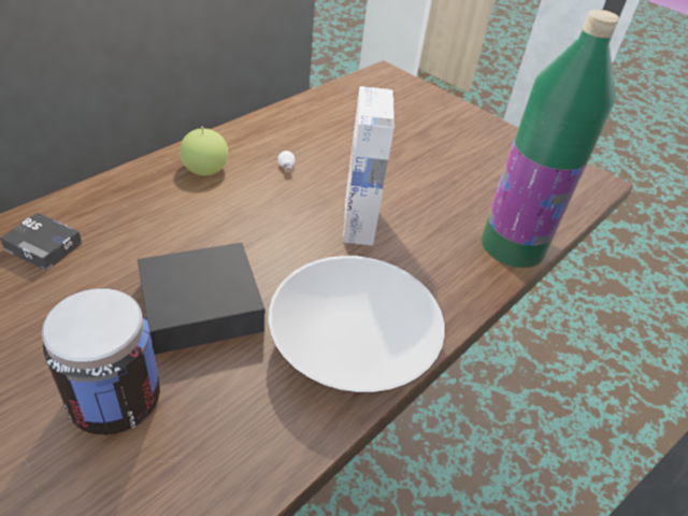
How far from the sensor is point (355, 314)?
2.254 ft

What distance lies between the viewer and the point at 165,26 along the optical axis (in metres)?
1.026

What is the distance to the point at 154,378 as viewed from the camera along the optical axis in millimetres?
556

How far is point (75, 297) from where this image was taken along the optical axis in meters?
0.521

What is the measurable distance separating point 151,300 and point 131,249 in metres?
0.132

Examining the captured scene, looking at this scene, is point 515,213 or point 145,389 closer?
point 145,389

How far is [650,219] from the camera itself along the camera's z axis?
245.5cm

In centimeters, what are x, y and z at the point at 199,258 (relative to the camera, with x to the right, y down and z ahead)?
(-16.4, 0.1, 67.8)

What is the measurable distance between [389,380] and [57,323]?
1.031 feet

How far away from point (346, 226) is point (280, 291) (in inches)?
5.98

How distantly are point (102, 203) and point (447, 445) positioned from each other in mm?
1172

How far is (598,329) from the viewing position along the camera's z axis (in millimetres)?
1980

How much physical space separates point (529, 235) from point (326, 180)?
0.302m

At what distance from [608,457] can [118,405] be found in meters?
1.504

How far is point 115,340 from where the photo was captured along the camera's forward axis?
0.492m

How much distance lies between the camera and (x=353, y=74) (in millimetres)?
1126

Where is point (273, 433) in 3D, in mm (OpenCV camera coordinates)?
(-67, 168, 572)

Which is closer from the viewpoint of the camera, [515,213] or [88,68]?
[515,213]

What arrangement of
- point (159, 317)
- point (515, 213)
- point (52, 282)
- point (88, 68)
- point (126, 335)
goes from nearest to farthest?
point (126, 335)
point (159, 317)
point (52, 282)
point (515, 213)
point (88, 68)

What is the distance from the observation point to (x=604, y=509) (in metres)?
1.528

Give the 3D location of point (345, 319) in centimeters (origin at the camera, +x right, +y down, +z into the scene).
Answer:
(0.2, 7.0, 68.0)

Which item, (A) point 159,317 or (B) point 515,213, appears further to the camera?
(B) point 515,213

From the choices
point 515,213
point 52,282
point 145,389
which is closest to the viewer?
point 145,389
